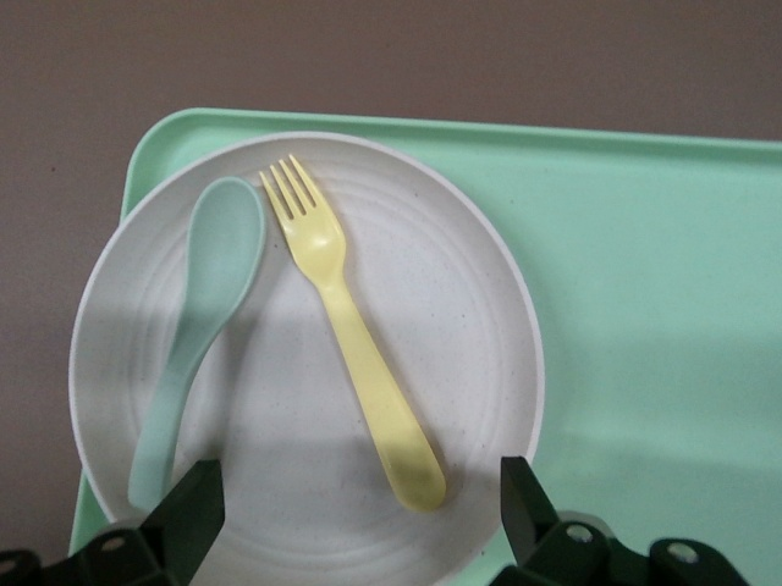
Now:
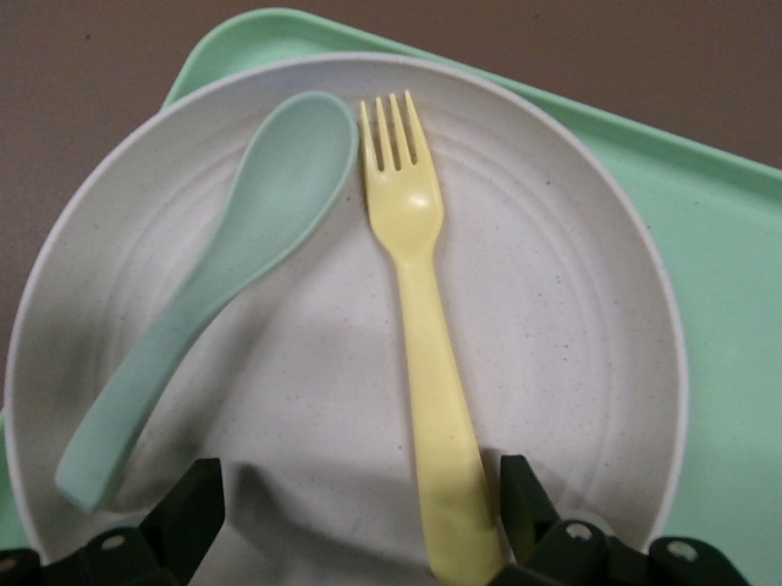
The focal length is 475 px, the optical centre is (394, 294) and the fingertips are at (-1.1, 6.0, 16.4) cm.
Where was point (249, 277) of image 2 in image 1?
[216, 330]
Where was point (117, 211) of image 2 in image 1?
[114, 306]
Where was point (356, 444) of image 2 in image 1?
[328, 426]
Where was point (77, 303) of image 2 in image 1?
[107, 378]
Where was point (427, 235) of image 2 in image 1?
[335, 261]
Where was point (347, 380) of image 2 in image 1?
[309, 382]
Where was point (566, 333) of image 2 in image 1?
[461, 306]
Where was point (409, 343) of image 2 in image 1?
[344, 346]
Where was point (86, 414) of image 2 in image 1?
[136, 453]
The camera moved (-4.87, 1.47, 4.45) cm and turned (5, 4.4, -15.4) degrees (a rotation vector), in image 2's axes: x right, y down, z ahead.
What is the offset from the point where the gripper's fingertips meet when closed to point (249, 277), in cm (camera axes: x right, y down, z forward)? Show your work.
In image 1: (216, 330)
Lens distortion: small
With the camera's turn undone = (216, 330) rotated by (-5, -4.4, 15.4) degrees = (163, 318)
Disparity in x = 163 - 249 = -86 px
Pixels from centre = 163 - 394 = -231 px
Depth = (focal length * move right - pixels from centre * move ahead) / disparity = (475 * (-4.87) - (-231) * 4.45) / (-86) = (-2313.25 - (-1027.95)) / (-86) = -1285.3 / (-86) = 14.9 cm
Right of the camera = (x - centre x) * depth / focal length = (249 - 394) * 14.9 / 475 = -4.5 cm
Down from the camera = (y - centre y) * depth / focal length = (277 - 294) * 14.9 / 475 = -0.5 cm
Offset = (right, down, depth) - fingertips = (-4.5, -0.5, 14.9) - (-1.1, 6.0, 16.4) = (-3.4, -6.5, -1.5) cm
If I closed now, would that point be between the fingertips? no
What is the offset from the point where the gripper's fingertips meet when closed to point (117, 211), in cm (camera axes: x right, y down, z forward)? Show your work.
In image 1: (114, 306)
Lens distortion: small
With the camera's turn undone = (114, 306) rotated by (-5, -4.4, 15.4) degrees = (65, 265)
Disparity in y = 265 - 211 = 54 px
Pixels from centre = 265 - 294 = -29 px
Depth = (focal length * move down - pixels from centre * move ahead) / disparity = (475 * 1.47 - (-29) * 4.45) / 54 = (698.25 - (-129.05)) / 54 = 827.3 / 54 = 15.3 cm
Right of the camera = (x - centre x) * depth / focal length = (117 - 394) * 15.3 / 475 = -8.9 cm
Down from the camera = (y - centre y) * depth / focal length = (211 - 294) * 15.3 / 475 = -2.7 cm
Offset = (right, down, depth) - fingertips = (-8.9, -2.7, 15.3) - (-1.1, 6.0, 16.4) = (-7.8, -8.7, -1.1) cm
If I closed now, would that point be between the fingertips? no
